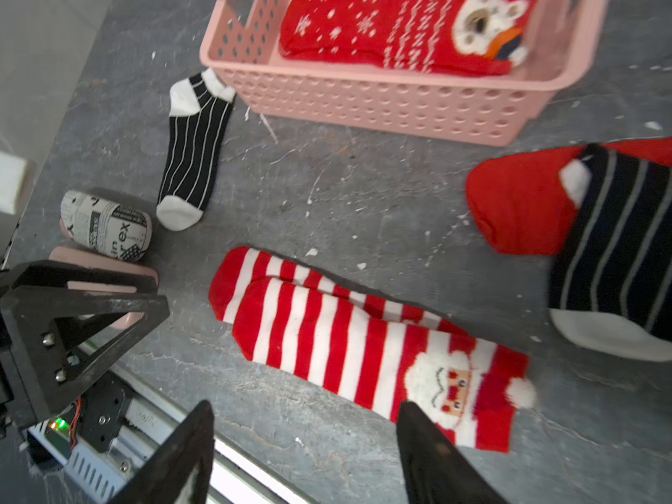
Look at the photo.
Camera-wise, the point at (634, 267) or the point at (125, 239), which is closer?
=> the point at (634, 267)
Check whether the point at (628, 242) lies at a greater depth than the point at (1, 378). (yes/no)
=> yes
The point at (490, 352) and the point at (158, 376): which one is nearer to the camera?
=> the point at (490, 352)
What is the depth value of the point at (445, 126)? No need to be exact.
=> about 25 centimeters
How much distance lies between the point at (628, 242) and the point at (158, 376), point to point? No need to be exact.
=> about 43 centimeters
